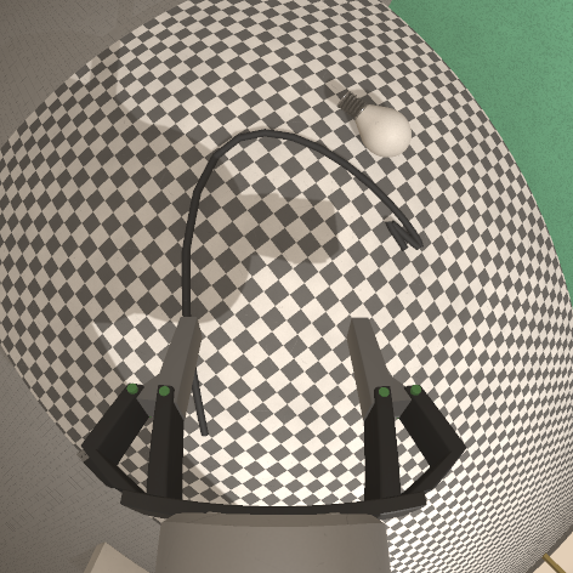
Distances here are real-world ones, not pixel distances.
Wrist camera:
- Tell me how far it is between the spot at 88,340 and the spot at 0,145.
- approx. 125.3 centimetres
- The bulb near 378,126 or the spot at 380,264: which one is farther away from the camera?
- the spot at 380,264
- Check if the spot at 551,170 is closer to camera than the plug near 88,461. (Y/N)
- N
- How far off is the spot at 255,119 from whoever took this picture?
- approx. 19.5 centimetres
- Give an estimate of the distance between the bulb near 378,126 and the plug near 88,461.
- approx. 34.7 centimetres
- Based on this photo, what's the distance between the spot at 369,141 and the spot at 551,170?
- approx. 46.0 centimetres
- depth of the spot at 0,145 relative to the spot at 369,141, how much more
- approx. 50.0 centimetres
- The spot at 448,69 — depth?
- approx. 21.2 centimetres
